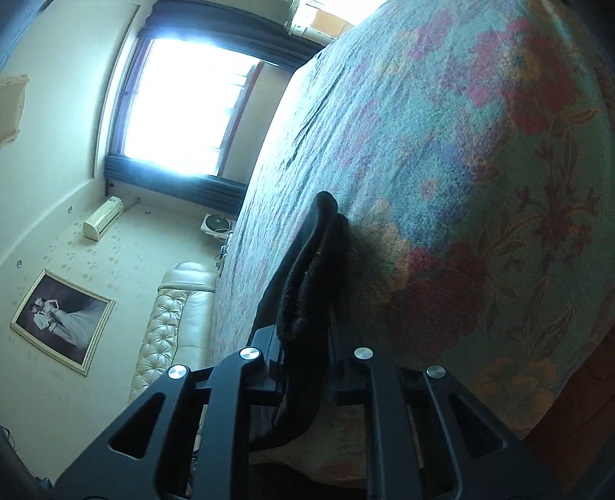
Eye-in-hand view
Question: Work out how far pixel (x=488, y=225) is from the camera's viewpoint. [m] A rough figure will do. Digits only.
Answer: 0.08

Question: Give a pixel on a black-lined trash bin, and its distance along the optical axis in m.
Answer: Not in view.

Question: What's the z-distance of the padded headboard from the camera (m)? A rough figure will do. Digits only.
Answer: 1.73

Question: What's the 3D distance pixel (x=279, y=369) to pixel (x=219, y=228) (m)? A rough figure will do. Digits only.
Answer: 3.19

